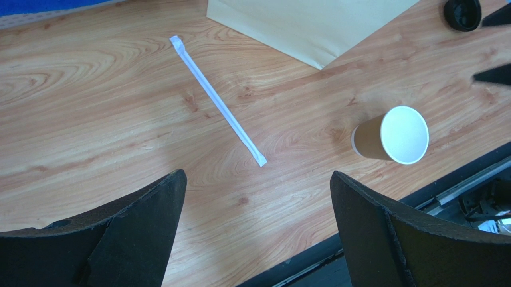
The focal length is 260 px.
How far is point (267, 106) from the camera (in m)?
0.425
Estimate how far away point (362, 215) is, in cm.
10.4
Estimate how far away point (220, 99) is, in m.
0.402
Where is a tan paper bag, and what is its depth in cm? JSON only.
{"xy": [313, 29], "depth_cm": 35.9}
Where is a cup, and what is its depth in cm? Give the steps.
Location: (389, 138)
Opposite edges: (386, 159), (396, 107)
Apparent size = √((396 - 386)² + (159 - 107)²) = 53 px
Actual size ≈ 8.1 cm
Distance = focal length · actual size / apparent size = 260 · 8.1 / 53 = 39.7 cm
